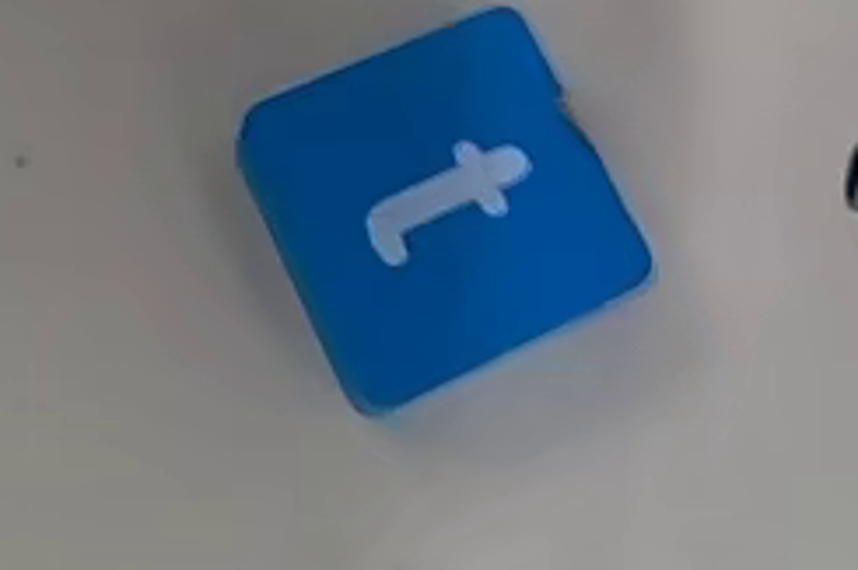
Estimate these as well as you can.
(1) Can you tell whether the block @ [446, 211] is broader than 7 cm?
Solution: nope
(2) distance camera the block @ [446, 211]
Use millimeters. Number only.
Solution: 143
